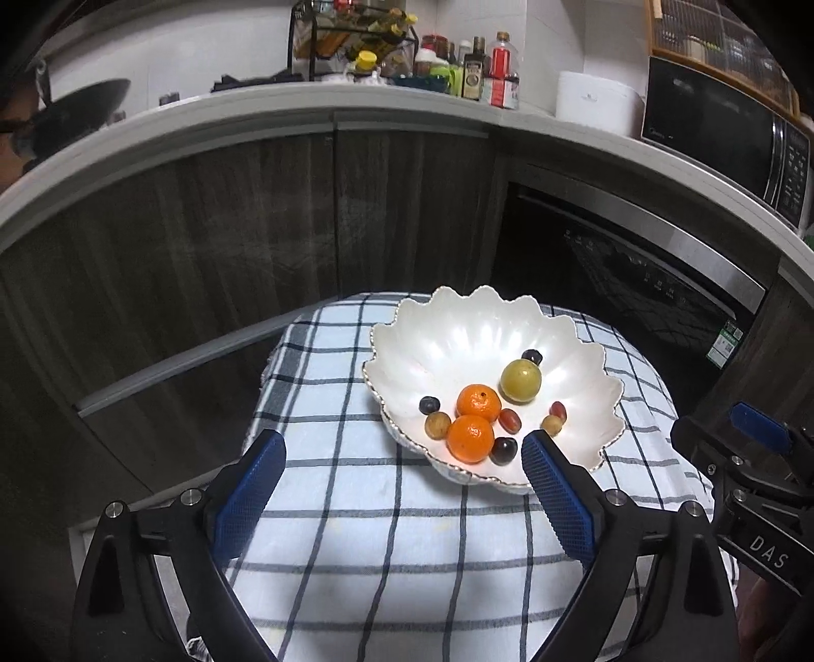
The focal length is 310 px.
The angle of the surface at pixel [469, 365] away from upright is 87 degrees.
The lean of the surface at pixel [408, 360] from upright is 48 degrees.
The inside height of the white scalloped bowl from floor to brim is 0.06 metres.
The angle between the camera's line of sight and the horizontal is 38 degrees.
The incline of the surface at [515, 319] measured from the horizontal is 50 degrees.
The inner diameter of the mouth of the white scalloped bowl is 0.27 metres.
